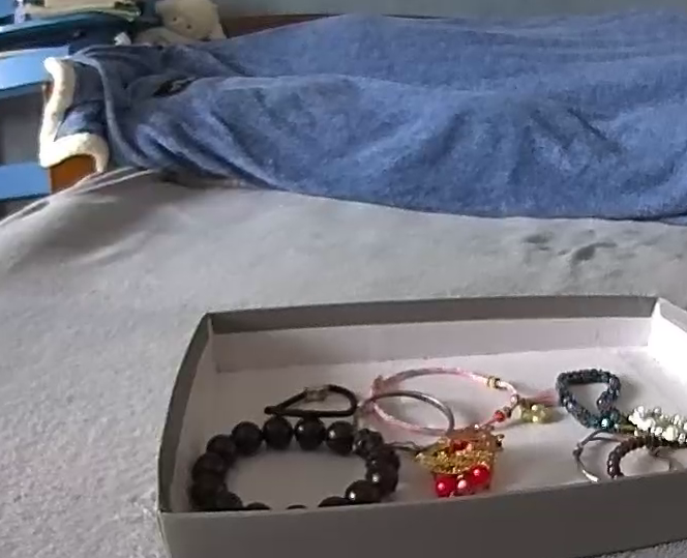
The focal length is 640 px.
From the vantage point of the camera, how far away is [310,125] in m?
0.977

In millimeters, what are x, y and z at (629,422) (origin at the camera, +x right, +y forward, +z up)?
(143, 289, -68)

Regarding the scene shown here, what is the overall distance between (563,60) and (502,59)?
0.113 metres

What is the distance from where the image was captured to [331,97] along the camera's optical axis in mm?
1004

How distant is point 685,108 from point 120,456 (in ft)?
3.296

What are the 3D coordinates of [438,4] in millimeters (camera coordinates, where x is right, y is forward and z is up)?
(247, 1658, 776)

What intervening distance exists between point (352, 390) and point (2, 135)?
182.7cm

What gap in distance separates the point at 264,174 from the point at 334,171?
0.106 metres

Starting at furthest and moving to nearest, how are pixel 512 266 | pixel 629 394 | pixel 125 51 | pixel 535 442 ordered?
pixel 125 51
pixel 512 266
pixel 629 394
pixel 535 442

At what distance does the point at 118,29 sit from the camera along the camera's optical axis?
4.037 ft

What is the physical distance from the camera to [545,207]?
91.9cm

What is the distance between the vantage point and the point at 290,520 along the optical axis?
18.3cm

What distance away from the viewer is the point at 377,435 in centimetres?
27.1

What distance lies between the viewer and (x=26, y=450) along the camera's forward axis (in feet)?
0.909

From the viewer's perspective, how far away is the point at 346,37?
119.0 centimetres

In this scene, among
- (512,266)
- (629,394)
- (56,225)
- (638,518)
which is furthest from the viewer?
(56,225)

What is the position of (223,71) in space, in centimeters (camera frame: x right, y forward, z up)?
(-23.2, 118.2, 40.7)

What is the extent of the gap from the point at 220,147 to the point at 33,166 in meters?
0.971

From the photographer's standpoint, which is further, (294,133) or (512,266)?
(294,133)

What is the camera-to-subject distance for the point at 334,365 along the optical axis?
14.49 inches

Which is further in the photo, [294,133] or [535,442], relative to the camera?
[294,133]

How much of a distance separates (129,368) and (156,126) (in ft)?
2.185

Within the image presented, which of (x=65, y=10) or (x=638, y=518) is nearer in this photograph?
(x=638, y=518)
